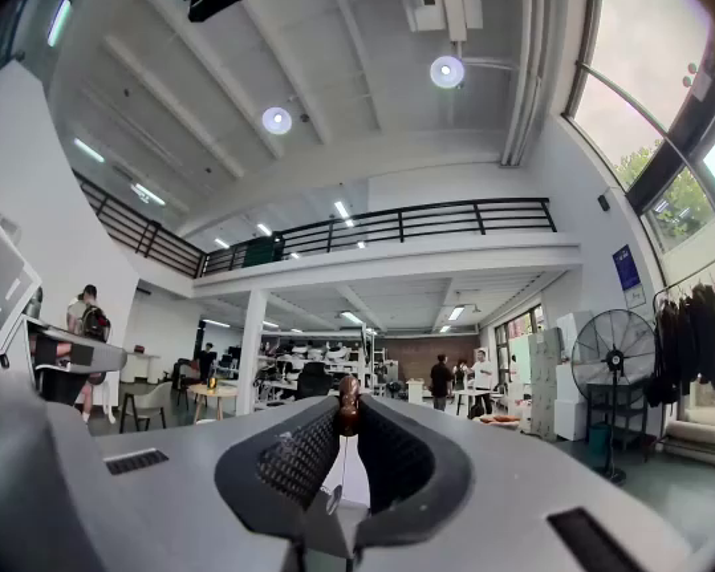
### Compared with the spot at pixel (252, 401), is the spot at pixel (187, 134) closer to the camera?
[A] Yes
[B] No
[B]

### Compared with the spot at pixel (454, 163), is the spot at pixel (357, 271) closer to the camera?
[A] Yes
[B] No
[A]

### Compared with the spot at pixel (405, 141), is the spot at pixel (329, 205) closer to the camera?
[A] No
[B] Yes
[A]

